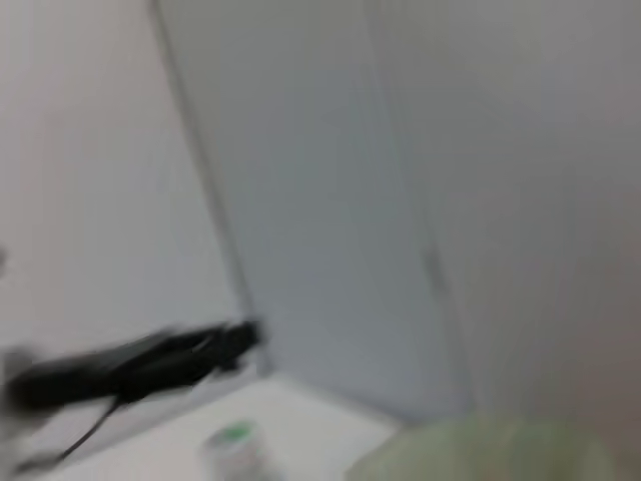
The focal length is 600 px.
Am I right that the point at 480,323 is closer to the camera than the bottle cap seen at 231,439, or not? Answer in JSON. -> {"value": false}
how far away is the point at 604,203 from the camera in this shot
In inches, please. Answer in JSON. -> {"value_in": 15.7}
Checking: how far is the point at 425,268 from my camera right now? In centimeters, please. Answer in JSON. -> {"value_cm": 56.1}
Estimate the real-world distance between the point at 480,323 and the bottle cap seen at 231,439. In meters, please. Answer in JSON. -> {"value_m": 0.266}
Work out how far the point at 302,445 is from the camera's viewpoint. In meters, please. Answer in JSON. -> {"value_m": 0.686}
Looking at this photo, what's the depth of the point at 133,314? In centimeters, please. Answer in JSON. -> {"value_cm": 79.2}
